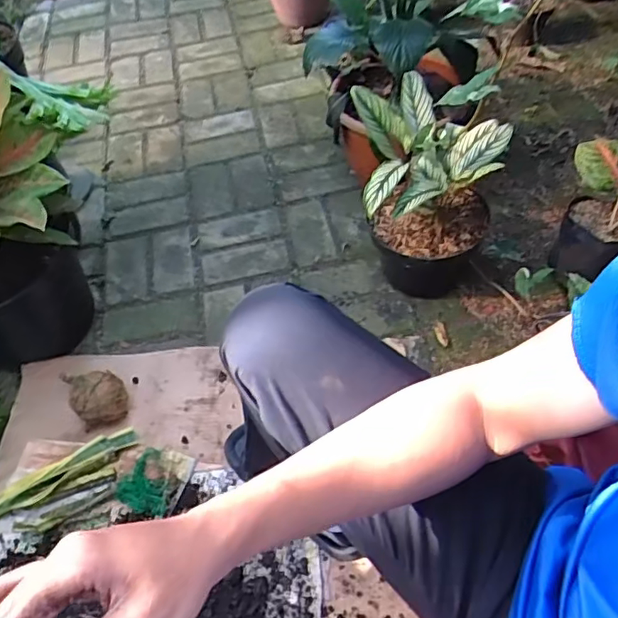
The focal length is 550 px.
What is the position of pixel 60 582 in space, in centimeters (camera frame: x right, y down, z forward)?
(-12.3, 13.5, 27.4)

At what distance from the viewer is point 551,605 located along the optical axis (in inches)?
16.82

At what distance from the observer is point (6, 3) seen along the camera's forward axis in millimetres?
2061

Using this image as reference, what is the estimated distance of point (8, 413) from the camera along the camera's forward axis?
39.64 inches

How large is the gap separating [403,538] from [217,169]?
112.3 centimetres

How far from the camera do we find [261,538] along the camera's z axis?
13.57 inches

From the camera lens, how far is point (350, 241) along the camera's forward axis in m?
1.20

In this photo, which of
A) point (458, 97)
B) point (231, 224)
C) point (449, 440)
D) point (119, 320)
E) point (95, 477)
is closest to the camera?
point (449, 440)

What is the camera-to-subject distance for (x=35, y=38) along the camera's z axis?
6.259 feet

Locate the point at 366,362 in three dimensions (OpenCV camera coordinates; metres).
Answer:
(0.048, 0.045, 0.466)

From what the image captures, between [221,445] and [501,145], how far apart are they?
2.201ft

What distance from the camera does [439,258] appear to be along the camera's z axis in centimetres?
96.8

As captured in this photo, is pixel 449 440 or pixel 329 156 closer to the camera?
pixel 449 440

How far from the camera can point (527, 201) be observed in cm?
122.7

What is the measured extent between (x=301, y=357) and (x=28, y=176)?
66.7 centimetres

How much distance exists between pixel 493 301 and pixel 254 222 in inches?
21.81

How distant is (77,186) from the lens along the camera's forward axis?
1390mm

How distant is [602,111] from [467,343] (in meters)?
0.78

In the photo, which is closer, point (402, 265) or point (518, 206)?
point (402, 265)

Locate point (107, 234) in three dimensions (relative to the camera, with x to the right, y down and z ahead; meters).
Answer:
(-0.468, -0.173, 1.290)

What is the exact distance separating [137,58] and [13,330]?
46.16 inches

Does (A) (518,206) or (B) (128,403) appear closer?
(B) (128,403)

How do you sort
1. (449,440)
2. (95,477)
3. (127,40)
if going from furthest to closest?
(127,40) → (95,477) → (449,440)
